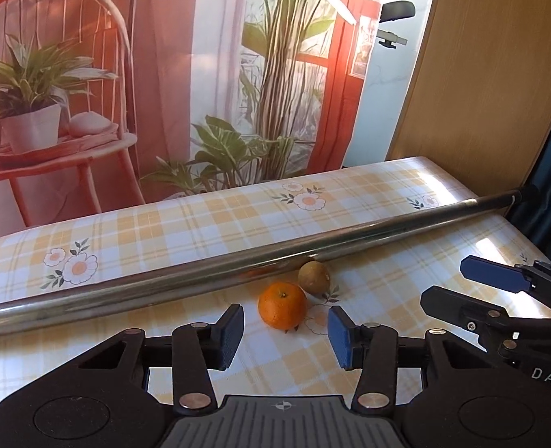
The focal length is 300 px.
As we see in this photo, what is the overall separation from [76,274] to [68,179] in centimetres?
40.0

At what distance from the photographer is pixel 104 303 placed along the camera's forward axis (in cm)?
20.3

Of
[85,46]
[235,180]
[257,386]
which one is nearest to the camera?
[257,386]

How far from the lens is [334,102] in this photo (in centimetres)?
63.8

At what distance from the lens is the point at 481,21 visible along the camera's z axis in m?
0.362

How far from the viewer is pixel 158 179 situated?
2.053 ft

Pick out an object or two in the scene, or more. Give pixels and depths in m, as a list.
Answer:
- worktop (148, 229): 0.299 m

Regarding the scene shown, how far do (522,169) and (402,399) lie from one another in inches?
22.16

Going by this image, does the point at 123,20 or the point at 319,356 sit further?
the point at 123,20

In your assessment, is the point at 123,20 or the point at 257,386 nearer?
the point at 257,386

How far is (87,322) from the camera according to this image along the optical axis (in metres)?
0.202

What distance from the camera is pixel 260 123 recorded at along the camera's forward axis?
24.55 inches

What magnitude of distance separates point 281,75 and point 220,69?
0.126 m

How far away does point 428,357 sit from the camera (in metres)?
0.078

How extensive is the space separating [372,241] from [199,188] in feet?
1.575

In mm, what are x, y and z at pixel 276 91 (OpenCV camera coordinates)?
(1, -274, 584)

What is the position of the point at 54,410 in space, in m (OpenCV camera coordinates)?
(-0.050, 0.041, 0.044)

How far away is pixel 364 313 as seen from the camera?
9.72 inches
